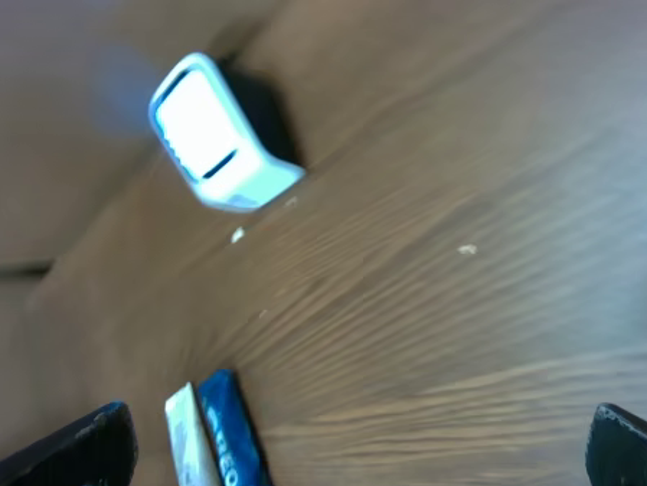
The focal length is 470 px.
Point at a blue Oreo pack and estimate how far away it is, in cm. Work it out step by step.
Location: (239, 483)
Edge pixels: (217, 456), (255, 442)
Size in the image = √((255 - 217)² + (456 - 442)²) = 40 px
True size ≈ 4.0 cm
Distance = focal length · true size / size in the image = 470 · 4.0 / 40 = 47.0 cm
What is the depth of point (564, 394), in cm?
30.2
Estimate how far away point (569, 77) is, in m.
0.29
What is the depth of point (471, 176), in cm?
33.4
